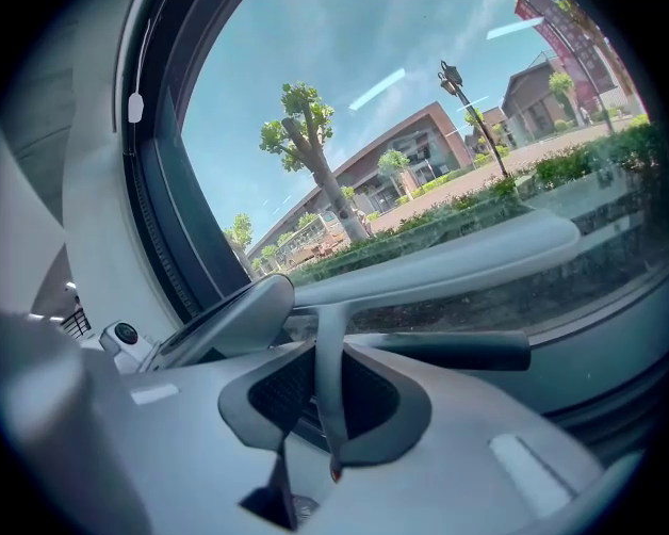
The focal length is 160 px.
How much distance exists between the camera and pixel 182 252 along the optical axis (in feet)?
1.062

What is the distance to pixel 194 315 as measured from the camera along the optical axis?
12.49 inches

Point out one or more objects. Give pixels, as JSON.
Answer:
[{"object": "T-shaped grey squeegee", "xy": [442, 265]}, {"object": "window glass", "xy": [346, 123]}]

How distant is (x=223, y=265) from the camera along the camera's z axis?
443 mm

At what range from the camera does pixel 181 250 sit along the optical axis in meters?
0.322

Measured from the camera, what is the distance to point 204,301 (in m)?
0.337
